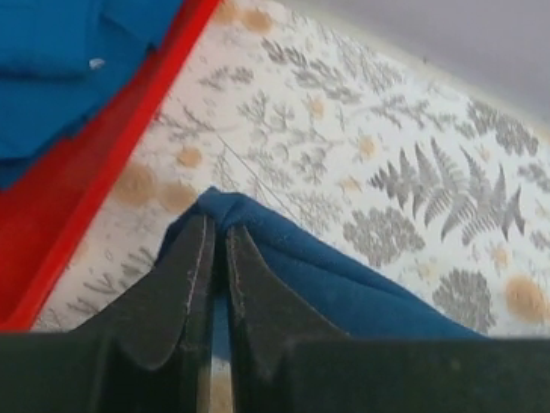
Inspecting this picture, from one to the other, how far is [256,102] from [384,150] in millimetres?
127

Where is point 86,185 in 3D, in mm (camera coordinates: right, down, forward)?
(-150, -17, 461)

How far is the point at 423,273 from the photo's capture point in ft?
1.728

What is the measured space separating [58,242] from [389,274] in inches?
10.96

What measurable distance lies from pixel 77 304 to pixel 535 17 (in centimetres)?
46.4

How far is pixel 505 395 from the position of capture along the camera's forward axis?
0.033m

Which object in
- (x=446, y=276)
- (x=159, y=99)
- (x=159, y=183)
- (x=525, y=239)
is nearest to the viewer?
(x=159, y=99)

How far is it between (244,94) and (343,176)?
0.380 feet

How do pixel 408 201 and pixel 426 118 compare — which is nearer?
pixel 408 201

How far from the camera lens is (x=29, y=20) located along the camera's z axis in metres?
0.435

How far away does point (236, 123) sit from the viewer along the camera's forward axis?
1.714ft

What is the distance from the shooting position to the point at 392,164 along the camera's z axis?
21.86 inches

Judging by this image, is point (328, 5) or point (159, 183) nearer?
point (159, 183)

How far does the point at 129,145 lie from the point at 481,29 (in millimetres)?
365

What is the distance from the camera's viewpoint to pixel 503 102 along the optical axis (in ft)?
2.034

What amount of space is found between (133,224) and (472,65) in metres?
0.378

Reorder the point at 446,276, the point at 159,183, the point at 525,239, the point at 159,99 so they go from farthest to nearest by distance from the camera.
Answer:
the point at 525,239, the point at 446,276, the point at 159,183, the point at 159,99

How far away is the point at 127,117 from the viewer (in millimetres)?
488

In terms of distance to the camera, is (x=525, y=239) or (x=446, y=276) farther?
(x=525, y=239)

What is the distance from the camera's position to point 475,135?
59.4 cm

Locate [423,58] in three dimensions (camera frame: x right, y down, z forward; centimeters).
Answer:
(15.1, -15.2, 61.0)

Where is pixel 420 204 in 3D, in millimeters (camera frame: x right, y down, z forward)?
(131, -2, 549)

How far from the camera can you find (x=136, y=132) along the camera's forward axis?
0.408 meters
